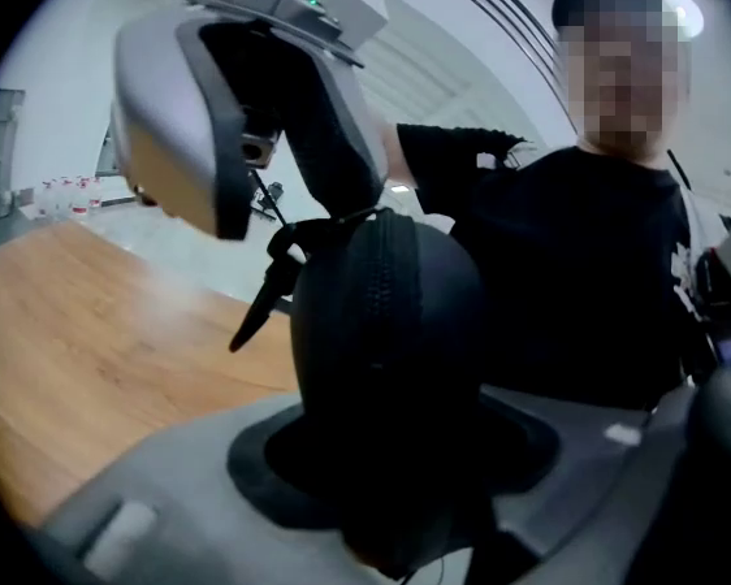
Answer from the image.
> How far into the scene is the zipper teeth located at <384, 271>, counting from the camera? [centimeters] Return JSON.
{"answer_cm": 6.8}
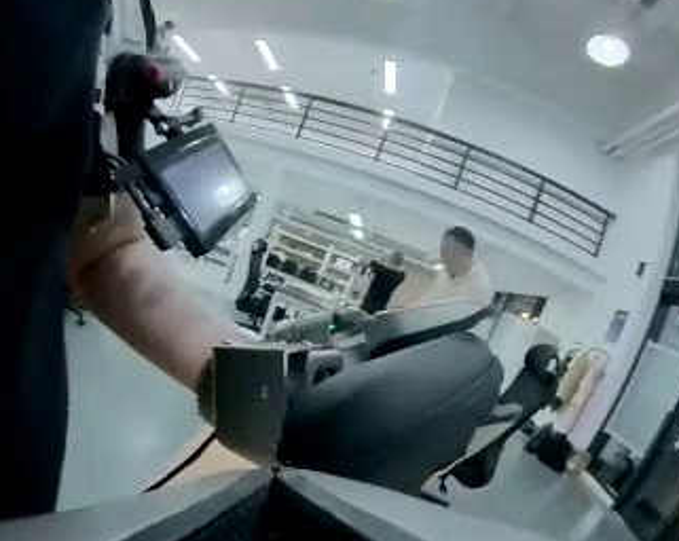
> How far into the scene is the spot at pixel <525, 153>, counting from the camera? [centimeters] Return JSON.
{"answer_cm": 412.9}
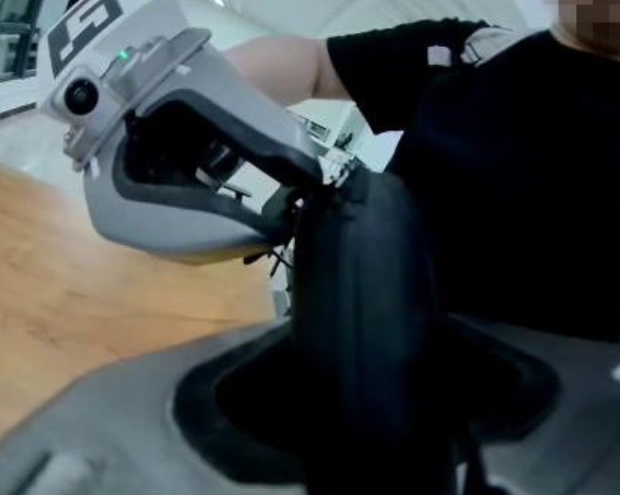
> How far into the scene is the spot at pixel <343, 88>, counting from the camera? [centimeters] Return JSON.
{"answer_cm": 27.4}
